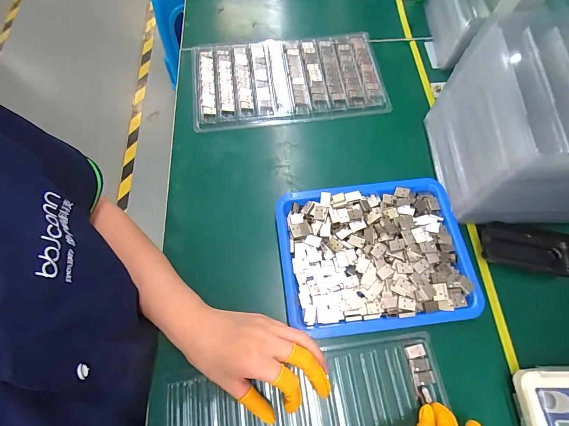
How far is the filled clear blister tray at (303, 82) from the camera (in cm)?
49.2
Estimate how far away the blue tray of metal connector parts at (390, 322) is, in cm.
37.5
